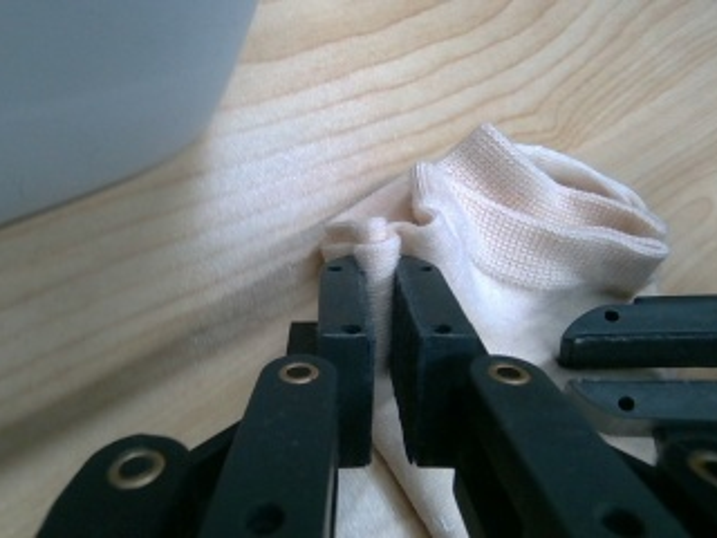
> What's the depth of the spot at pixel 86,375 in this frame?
The spot at pixel 86,375 sits about 90 mm away.
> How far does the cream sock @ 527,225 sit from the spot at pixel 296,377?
About 67 mm, straight-line.
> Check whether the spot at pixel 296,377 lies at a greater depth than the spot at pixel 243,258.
no
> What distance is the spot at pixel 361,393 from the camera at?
Around 79 mm.
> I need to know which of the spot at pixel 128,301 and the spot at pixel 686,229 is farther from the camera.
I'd go with the spot at pixel 686,229.
